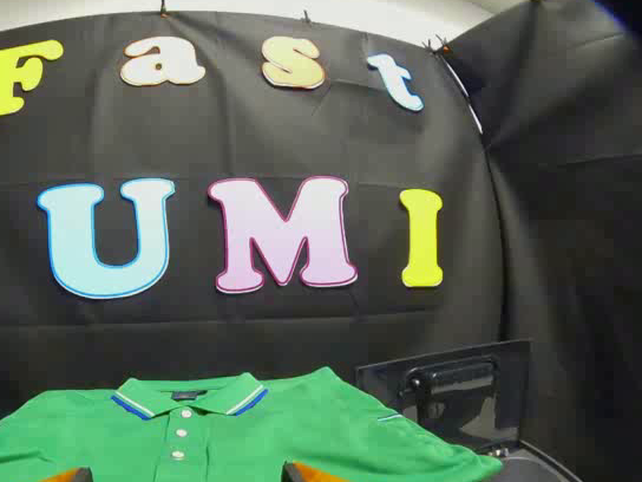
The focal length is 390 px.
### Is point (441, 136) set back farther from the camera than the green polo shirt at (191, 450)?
yes

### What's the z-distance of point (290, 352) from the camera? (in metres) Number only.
0.914

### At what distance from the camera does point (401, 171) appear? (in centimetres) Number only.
115.7

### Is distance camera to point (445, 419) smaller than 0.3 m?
no

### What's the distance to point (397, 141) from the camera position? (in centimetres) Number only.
118.2

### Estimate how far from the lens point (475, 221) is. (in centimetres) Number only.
121.7

